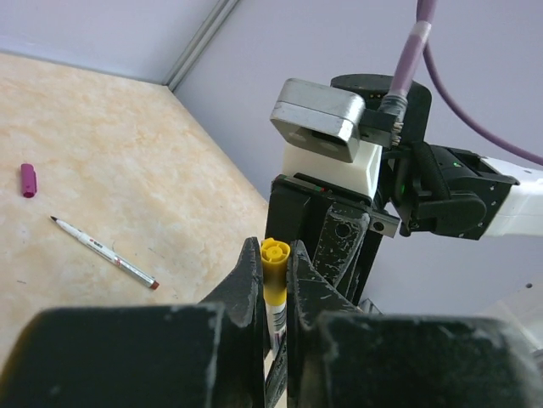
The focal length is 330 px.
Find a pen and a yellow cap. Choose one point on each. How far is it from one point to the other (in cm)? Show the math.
Pen: at (78, 234), depth ≈ 35.6 cm
Yellow cap: at (274, 251), depth ≈ 12.6 cm
Offset in the image plane ≈ 21.4 cm
Depth offset = 35.6 − 12.6 = 23.0 cm
Straight-line distance = √(offset in the image plane² + depth offset²) = √(21.4² + 23.0²) = 31.4 cm
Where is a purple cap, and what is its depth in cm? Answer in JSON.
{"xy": [29, 183], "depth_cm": 35.2}
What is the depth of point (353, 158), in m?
0.176
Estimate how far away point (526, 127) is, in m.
0.612
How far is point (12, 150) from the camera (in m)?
0.376
